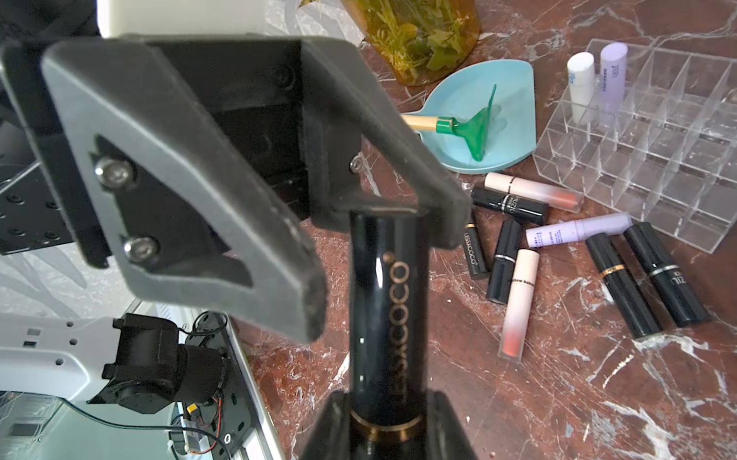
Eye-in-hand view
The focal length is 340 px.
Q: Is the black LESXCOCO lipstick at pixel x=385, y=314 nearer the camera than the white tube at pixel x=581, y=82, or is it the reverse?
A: The black LESXCOCO lipstick
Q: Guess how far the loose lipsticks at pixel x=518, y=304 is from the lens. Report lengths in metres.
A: 0.292 meters
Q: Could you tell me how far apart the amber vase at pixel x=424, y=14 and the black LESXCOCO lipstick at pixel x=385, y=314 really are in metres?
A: 0.461 meters
